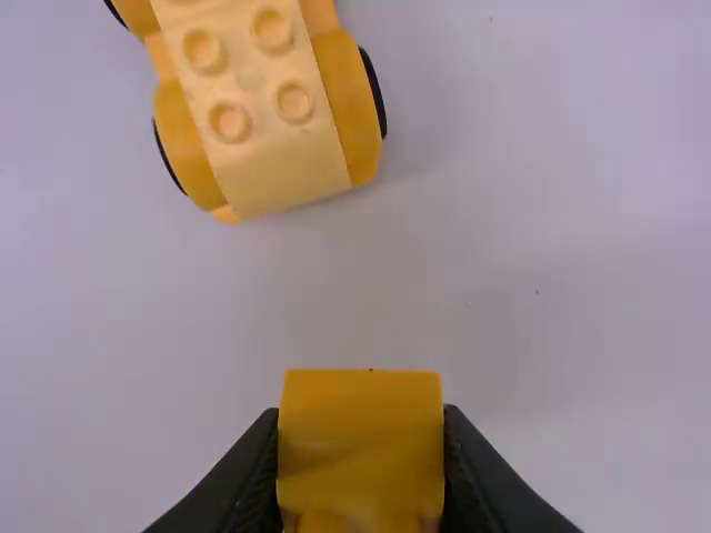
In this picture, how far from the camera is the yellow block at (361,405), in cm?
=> 8.6 centimetres.
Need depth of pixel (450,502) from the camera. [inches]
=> 3.3 inches.
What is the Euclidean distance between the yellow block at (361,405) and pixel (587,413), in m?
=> 0.130 metres.
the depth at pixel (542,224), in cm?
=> 15.4 centimetres.
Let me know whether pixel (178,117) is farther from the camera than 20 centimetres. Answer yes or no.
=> No.
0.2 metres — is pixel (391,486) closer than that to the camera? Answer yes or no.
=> Yes.
